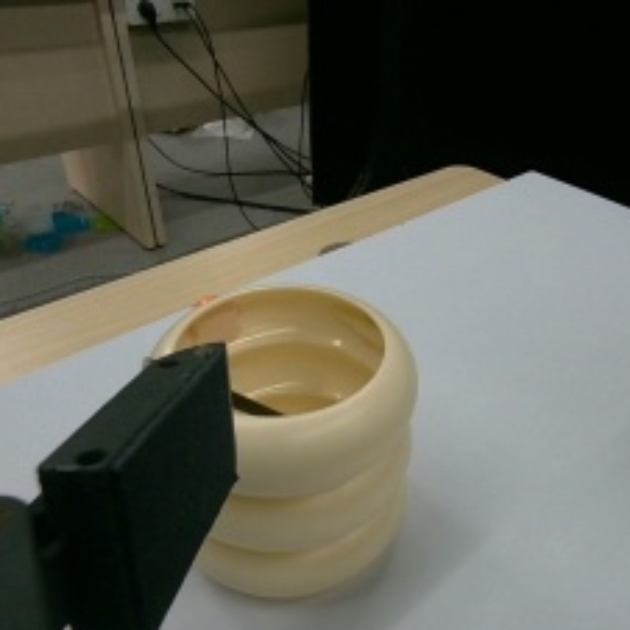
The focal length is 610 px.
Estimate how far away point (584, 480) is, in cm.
31.3
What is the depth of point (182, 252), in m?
1.75
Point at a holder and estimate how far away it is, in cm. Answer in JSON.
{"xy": [296, 430], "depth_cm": 19.5}
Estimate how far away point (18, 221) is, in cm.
185.7
